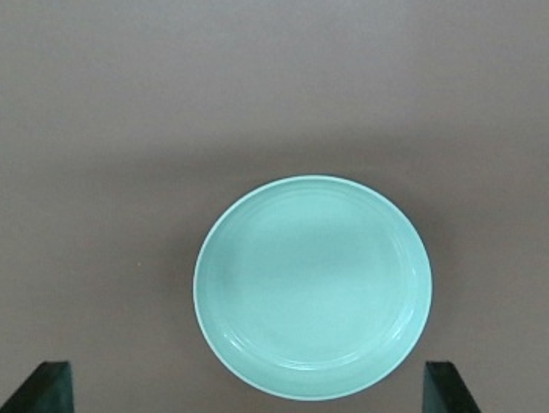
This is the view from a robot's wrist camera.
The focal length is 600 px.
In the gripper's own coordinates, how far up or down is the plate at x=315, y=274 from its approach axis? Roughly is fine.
3 inches down
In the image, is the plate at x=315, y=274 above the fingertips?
Yes
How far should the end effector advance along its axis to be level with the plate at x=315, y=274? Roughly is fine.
Roughly 13 inches
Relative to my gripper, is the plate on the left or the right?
Right
